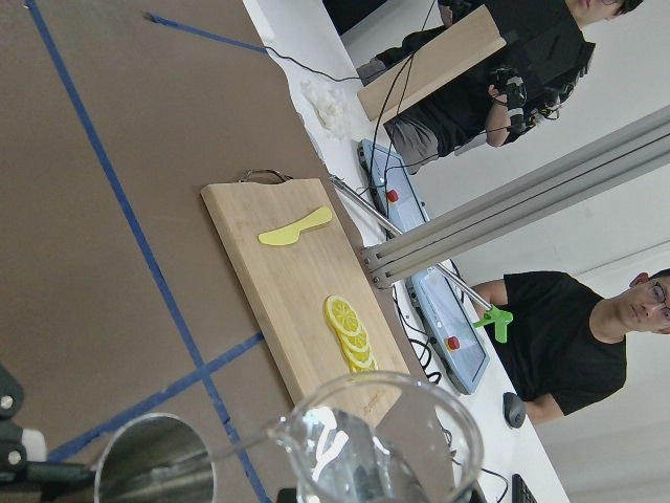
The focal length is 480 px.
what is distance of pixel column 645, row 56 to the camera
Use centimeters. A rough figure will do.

I'd say 212 cm.

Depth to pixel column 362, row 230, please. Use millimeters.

1030 mm or so.

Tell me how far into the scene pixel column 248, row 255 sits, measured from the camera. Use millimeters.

Looks like 522 mm.

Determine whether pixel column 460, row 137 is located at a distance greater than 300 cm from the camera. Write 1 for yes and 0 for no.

0

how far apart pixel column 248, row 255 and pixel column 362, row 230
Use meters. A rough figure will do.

~0.53 m

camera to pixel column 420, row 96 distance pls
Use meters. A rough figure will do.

It's 1.36 m away.

